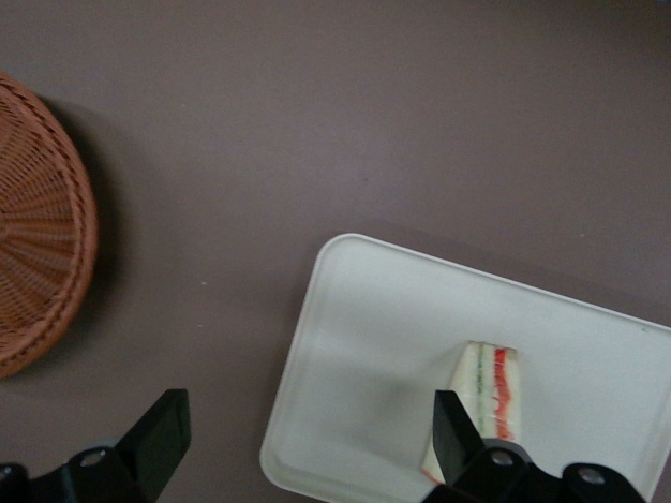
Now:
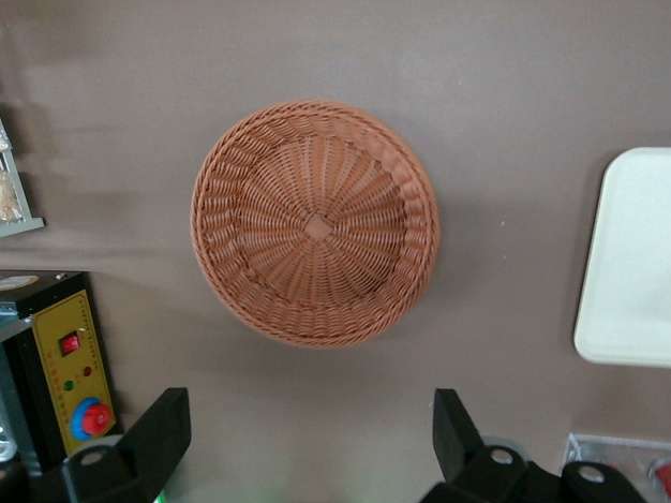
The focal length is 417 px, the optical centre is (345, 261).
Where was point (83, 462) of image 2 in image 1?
on the gripper
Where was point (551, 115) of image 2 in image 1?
[275, 170]
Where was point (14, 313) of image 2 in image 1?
out of view
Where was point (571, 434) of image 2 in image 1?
out of view
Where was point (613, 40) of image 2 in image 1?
[349, 108]
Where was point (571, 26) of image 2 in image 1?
[309, 80]
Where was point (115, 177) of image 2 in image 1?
out of view
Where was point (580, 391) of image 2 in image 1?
out of view
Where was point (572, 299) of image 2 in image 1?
[271, 399]
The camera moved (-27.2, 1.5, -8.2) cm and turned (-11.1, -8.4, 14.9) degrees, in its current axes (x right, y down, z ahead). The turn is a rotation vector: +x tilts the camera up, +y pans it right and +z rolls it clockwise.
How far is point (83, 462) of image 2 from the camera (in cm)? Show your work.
Same point in image 1: it moves with the camera, so can't triangulate
Depth ≈ 10.2 cm
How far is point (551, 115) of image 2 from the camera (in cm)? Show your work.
Same point in image 1: (275, 170)
Lens distortion: small
Corrected for the turn = (275, 170) rotated by (11.1, 8.4, -14.9) degrees = (301, 98)
Shift in x = 301 - 551 = -250 px
Pixels from centre = 301 - 345 = -44 px
Depth = (focal length · move right - pixels from centre · move ahead) / shift = (417 · (-27.2) - (-44) · (-8.2)) / (-250) = (-11342.4 - 360.8) / (-250) = -11703.2 / (-250) = 46.8 cm
